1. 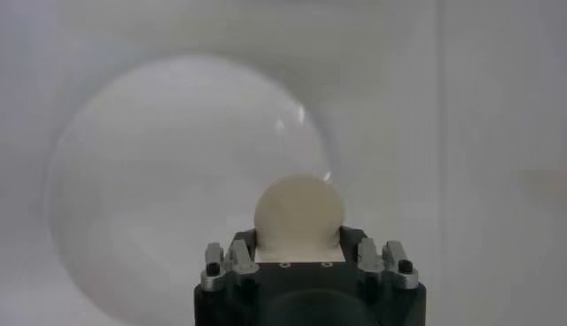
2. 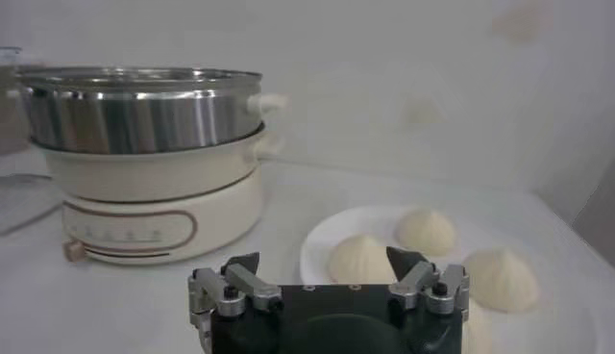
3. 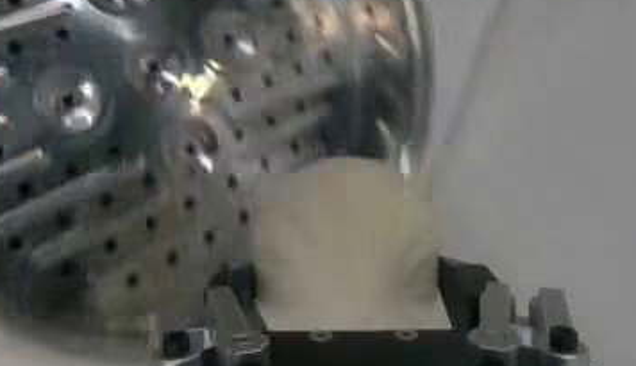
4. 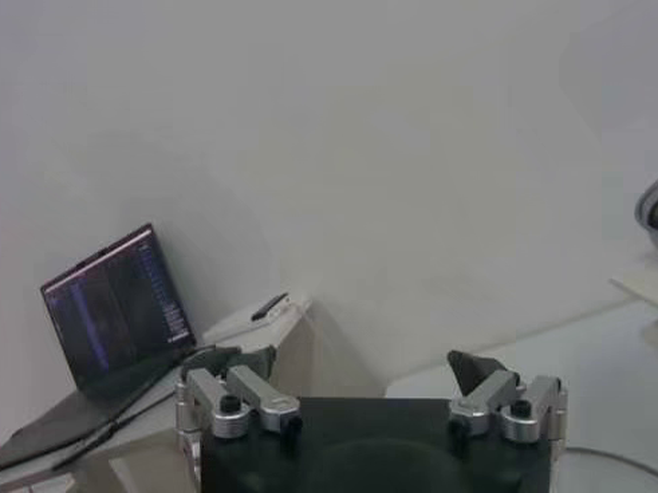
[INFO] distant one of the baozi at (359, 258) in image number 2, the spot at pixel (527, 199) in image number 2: The spot at pixel (527, 199) in image number 2
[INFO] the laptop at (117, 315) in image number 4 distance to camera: 37.9 inches
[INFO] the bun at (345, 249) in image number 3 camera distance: 9.0 inches
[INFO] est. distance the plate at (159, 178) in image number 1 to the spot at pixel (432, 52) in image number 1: 17.5 inches
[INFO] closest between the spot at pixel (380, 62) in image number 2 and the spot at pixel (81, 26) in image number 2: The spot at pixel (380, 62) in image number 2
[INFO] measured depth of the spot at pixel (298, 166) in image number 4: 30.5 inches
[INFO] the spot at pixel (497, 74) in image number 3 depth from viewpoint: 24.9 inches
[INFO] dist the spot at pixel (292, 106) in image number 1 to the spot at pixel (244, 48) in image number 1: 3.8 inches
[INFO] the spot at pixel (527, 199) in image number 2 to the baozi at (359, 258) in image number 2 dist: 18.7 inches
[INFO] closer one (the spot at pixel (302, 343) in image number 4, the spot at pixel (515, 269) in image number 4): The spot at pixel (515, 269) in image number 4
